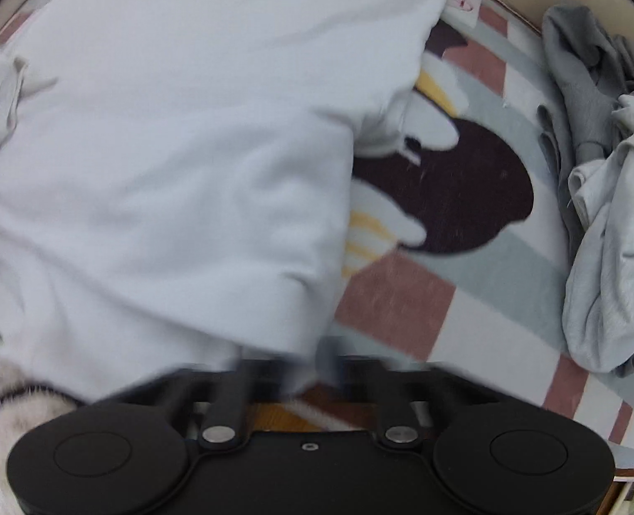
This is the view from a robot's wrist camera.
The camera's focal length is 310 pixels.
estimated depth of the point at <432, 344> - 17.4 cm
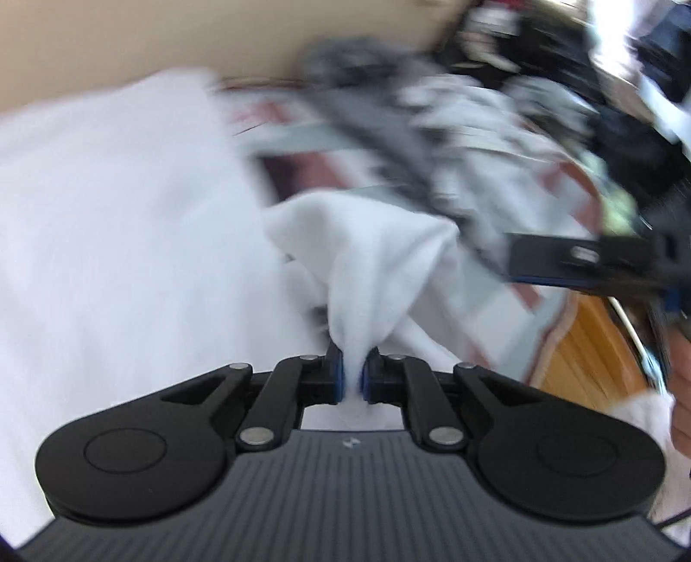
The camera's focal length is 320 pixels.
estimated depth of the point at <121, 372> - 19.0 cm
